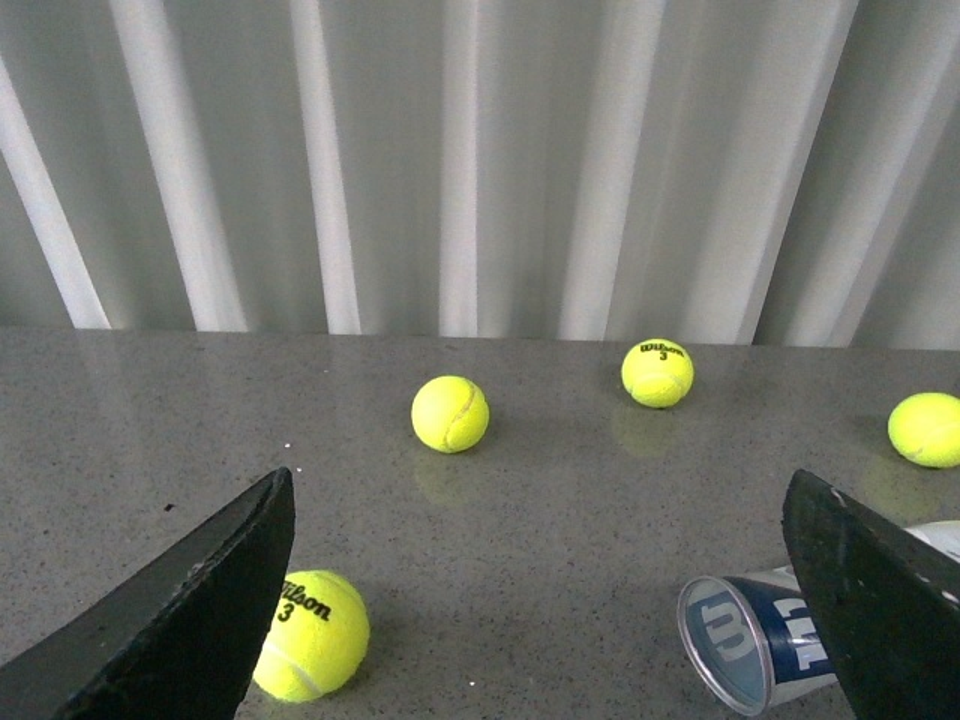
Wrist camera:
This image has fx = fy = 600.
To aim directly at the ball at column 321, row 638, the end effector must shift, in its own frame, down.
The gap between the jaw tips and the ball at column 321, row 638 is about 258 mm.
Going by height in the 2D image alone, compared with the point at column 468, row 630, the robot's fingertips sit higher.
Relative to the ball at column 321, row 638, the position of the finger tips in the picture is higher.
